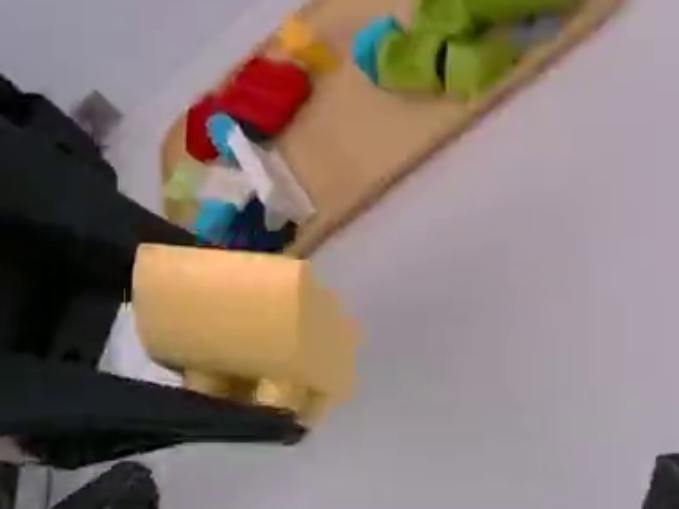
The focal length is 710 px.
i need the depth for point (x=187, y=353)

13.6 centimeters, roughly.

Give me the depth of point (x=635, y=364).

29.6 centimeters from the camera.

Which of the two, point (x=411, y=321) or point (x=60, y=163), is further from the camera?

Point (x=411, y=321) is farther.

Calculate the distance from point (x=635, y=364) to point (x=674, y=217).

About 7.5 centimeters.

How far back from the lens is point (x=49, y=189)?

Around 15.0 centimeters.

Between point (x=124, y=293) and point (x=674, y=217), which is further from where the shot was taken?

Point (x=674, y=217) is the more distant one.

